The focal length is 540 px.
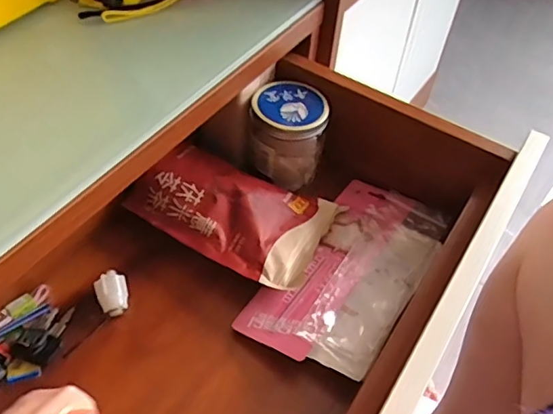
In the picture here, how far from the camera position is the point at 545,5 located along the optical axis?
4.789 ft

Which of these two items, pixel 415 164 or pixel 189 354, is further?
pixel 415 164

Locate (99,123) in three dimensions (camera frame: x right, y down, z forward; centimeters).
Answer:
(-23.2, -10.9, 71.9)

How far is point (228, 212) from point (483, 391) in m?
0.321

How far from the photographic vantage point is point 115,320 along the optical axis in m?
0.500

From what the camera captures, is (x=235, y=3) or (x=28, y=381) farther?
(x=235, y=3)

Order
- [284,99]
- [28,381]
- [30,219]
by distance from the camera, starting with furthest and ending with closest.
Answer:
1. [30,219]
2. [284,99]
3. [28,381]

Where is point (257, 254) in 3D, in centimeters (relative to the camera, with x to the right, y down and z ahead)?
(-1.8, 4.5, 51.8)

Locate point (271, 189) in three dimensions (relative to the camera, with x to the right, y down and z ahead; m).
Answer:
(-0.005, -0.018, 0.575)

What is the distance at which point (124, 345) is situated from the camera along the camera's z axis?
483 mm

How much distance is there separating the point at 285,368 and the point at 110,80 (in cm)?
41.3

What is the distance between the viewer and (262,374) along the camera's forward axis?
1.615 ft

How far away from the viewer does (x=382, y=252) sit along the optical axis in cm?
55.1

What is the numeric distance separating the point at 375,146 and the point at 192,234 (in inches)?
8.87

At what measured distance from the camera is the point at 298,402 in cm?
48.5

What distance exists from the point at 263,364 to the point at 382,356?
4.33 inches

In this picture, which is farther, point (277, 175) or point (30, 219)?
point (30, 219)

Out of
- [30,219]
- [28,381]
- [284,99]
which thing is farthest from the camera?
[30,219]

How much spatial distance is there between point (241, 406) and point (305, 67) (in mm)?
353

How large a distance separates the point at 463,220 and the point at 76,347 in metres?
0.372

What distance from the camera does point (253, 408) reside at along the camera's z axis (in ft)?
1.583

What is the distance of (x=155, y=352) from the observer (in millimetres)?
484

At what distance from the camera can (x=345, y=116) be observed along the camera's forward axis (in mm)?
598
